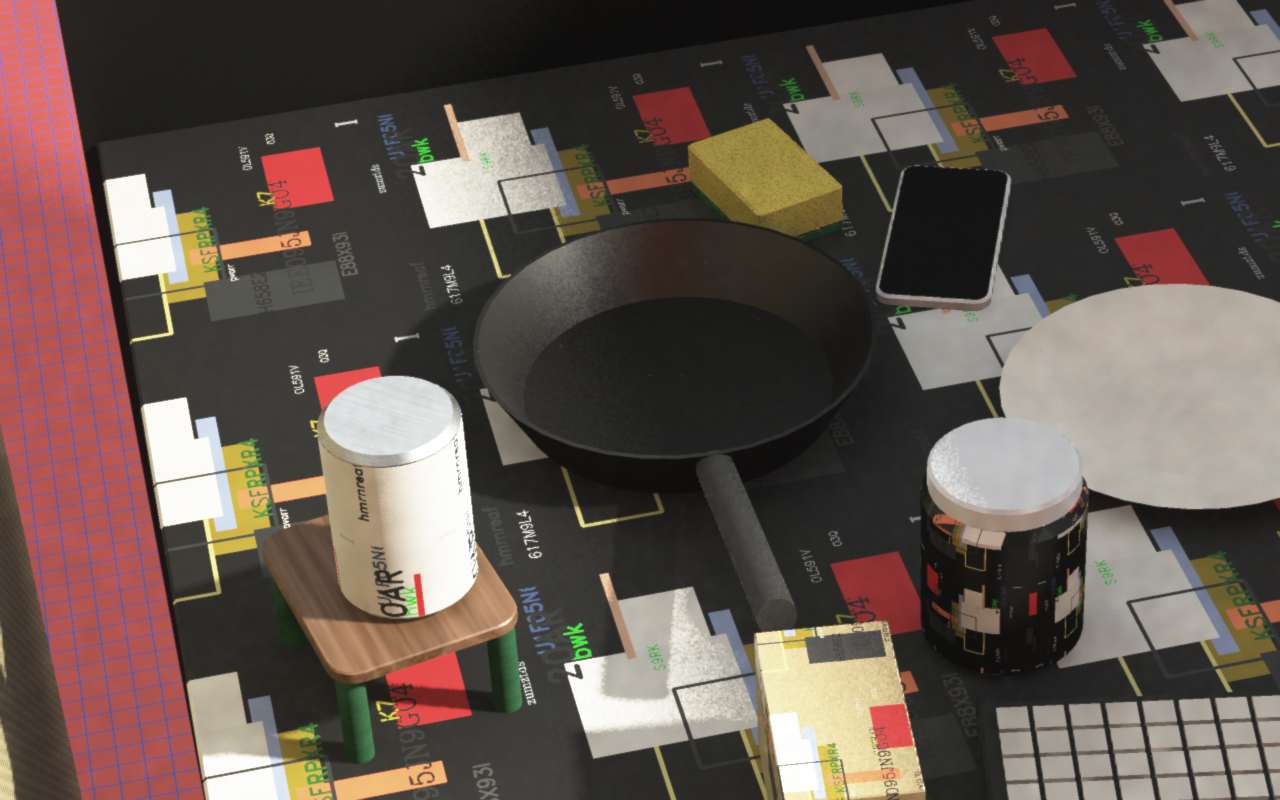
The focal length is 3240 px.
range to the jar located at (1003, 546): 1.67 m
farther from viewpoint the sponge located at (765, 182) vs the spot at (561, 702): the sponge located at (765, 182)
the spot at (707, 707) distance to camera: 1.73 m
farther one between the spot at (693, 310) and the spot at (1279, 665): the spot at (693, 310)
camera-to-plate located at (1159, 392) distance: 1.92 m
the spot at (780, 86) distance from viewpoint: 2.21 m
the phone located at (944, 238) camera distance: 2.05 m
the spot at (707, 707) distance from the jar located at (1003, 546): 0.18 m
